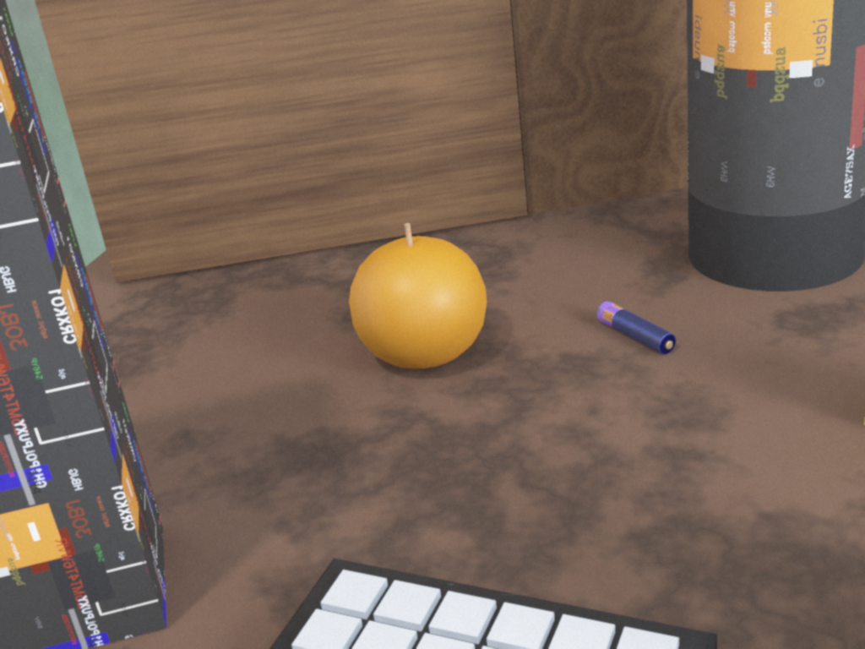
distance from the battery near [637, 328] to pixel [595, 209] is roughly 16.6 centimetres
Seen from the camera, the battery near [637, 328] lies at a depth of 49.2 centimetres.
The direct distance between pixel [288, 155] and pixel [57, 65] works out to 12.9 centimetres.
